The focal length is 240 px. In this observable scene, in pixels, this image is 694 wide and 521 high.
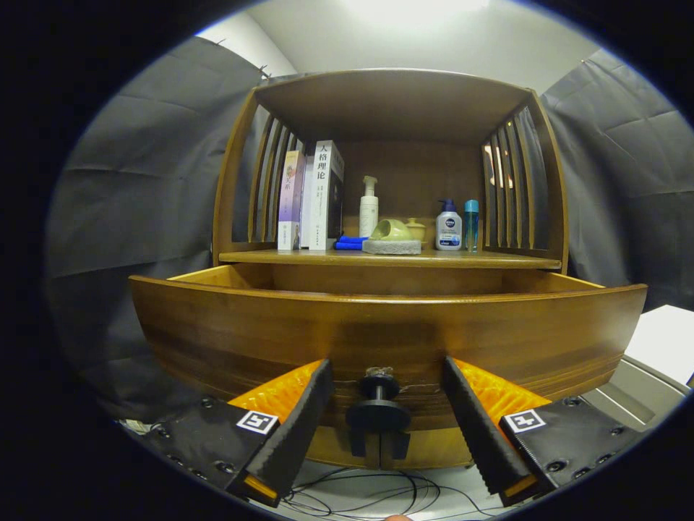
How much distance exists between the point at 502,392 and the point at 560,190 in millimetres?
339

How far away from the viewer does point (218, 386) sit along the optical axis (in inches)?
6.69

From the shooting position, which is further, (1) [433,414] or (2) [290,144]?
(2) [290,144]

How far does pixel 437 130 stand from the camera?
506 millimetres

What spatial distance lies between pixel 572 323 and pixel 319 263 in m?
0.287

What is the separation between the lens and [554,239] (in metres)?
0.253

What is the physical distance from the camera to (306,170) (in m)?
0.487

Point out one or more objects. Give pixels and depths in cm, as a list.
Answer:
- blue cloth (350, 245): 47.4 cm
- countertop stand books (314, 195): 45.9 cm
- white pump bottle (369, 206): 52.9 cm
- lotion bottle (448, 226): 50.4 cm
- wooden drawer (386, 333): 13.7 cm

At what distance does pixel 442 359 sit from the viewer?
0.435 ft

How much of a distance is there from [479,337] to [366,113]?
0.566m

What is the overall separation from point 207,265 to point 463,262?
35.61 inches

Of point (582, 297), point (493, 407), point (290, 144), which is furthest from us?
point (290, 144)

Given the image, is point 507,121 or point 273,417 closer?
point 273,417

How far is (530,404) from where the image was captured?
0.199 ft

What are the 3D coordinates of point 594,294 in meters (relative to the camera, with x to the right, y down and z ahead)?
(0.190, 0.029, 0.105)

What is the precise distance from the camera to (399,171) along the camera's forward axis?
1.992ft

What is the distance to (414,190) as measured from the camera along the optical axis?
602 millimetres

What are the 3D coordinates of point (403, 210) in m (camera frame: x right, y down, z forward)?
(0.147, -0.157, 0.612)
